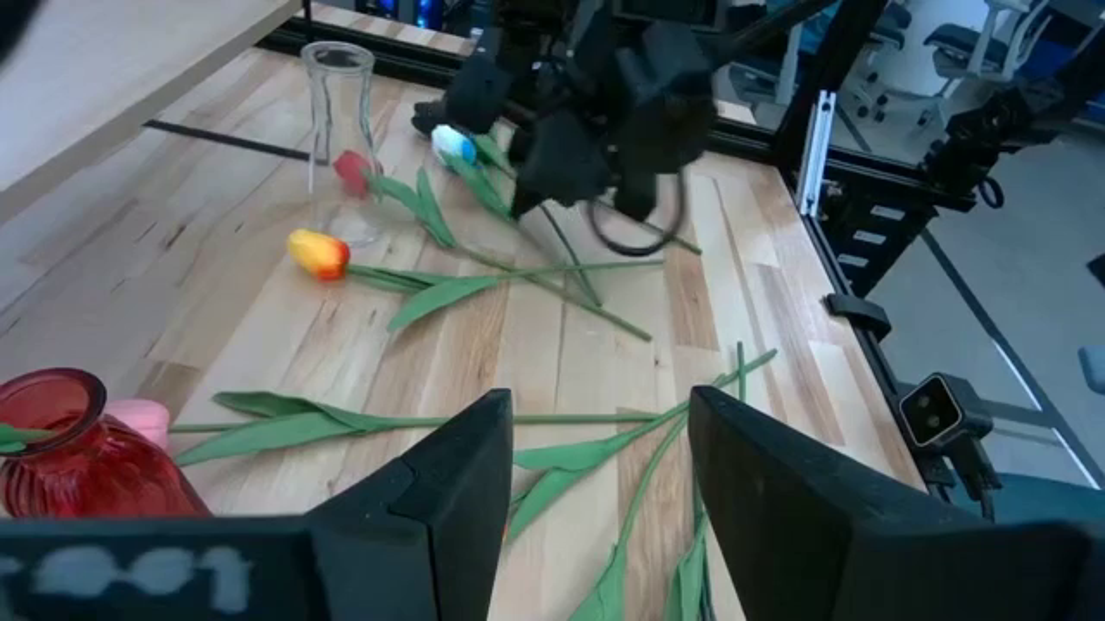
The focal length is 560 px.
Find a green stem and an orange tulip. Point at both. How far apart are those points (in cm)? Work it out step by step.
Green stem: pixel (470, 252), depth: about 47.6 cm
Orange tulip: pixel (320, 250), depth: about 41.0 cm
Gap across the image: about 10.1 cm
Depth gap = 47.6 - 41.0 = 6.6 cm
Distance = sqrt(gap across the image^2 + depth gap^2) = sqrt(10.1^2 + 6.6^2) = 12.1 cm
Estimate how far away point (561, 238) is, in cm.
52.0
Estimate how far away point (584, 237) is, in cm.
53.1
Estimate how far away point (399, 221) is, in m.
0.49
